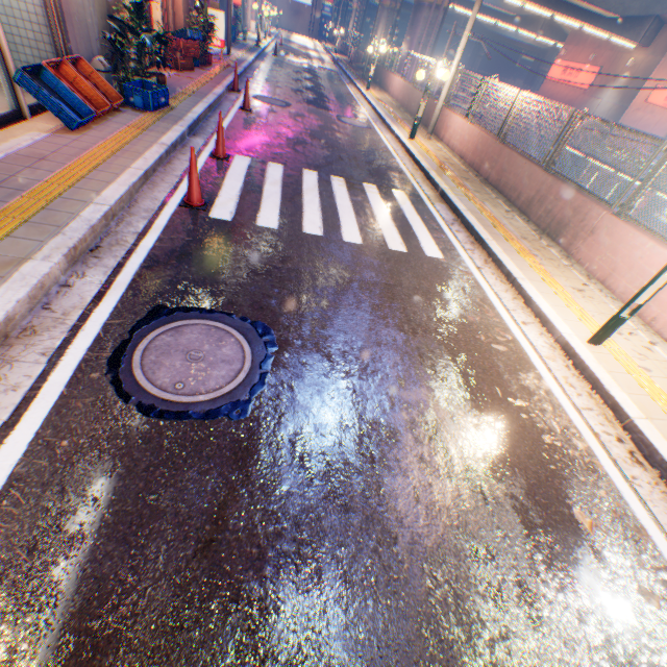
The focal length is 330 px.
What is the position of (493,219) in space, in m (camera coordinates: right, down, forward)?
(3.70, -2.64, 7.71)

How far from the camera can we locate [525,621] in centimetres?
225

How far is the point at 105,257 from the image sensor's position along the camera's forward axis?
154 inches

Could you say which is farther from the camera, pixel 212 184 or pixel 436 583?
pixel 212 184

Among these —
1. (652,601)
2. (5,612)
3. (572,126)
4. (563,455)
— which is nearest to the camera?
(5,612)

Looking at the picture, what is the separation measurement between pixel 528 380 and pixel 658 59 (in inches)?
1357

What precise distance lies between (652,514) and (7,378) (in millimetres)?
5705

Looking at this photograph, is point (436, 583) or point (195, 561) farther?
point (436, 583)

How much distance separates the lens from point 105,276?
3.70 meters

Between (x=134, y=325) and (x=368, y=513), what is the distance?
9.09 ft

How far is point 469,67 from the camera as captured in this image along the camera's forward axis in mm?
74312

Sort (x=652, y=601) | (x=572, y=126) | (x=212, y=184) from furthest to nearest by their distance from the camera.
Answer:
(x=572, y=126) → (x=212, y=184) → (x=652, y=601)

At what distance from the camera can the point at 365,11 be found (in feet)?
157

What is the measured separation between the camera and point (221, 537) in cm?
220

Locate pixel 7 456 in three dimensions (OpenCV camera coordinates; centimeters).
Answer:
(-219, 83, 225)

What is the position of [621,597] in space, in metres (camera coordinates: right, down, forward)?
(2.17, 1.99, 2.51)

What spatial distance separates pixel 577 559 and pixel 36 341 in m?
4.85

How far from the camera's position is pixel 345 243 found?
5.62m

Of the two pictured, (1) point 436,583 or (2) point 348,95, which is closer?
(1) point 436,583

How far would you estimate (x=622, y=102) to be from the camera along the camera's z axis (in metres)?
25.6

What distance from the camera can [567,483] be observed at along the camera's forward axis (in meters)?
3.14

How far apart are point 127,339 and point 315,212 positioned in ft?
13.7

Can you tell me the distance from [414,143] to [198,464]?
12.9 m
